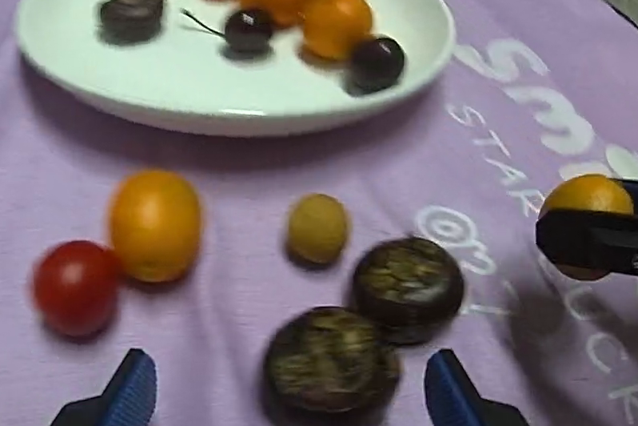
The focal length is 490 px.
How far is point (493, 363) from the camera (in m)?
0.167
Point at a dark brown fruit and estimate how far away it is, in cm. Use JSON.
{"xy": [331, 369], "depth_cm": 13.9}
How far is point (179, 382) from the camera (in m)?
0.151
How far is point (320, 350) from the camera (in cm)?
14.0
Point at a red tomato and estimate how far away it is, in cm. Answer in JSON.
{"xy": [77, 286], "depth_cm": 14.3}
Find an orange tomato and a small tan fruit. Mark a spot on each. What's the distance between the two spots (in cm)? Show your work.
Orange tomato: pixel (153, 226), depth ~ 15.7 cm
Small tan fruit: pixel (317, 228), depth ~ 17.5 cm
Gap in the image plane ~ 5.4 cm
Depth gap = 17.5 - 15.7 = 1.8 cm
Distance = sqrt(gap in the image plane**2 + depth gap**2) = sqrt(5.4**2 + 1.8**2) = 5.7 cm
